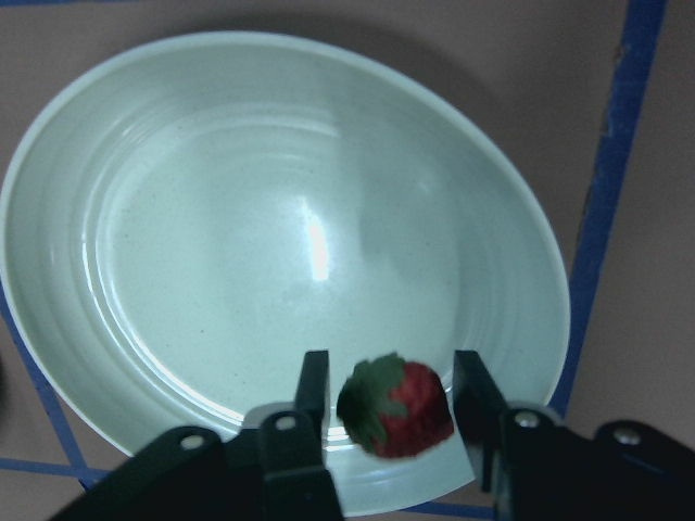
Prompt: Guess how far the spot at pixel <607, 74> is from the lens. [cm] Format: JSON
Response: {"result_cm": 14.6}

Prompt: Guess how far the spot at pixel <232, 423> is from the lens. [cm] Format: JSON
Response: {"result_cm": 22.8}

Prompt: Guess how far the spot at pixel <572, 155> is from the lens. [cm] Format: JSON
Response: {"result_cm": 15.8}

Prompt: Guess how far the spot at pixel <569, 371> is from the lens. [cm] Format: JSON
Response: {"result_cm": 20.2}

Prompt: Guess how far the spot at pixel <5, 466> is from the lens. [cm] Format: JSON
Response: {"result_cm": 28.4}

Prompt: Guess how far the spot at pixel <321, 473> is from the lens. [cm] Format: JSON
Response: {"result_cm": 8.6}

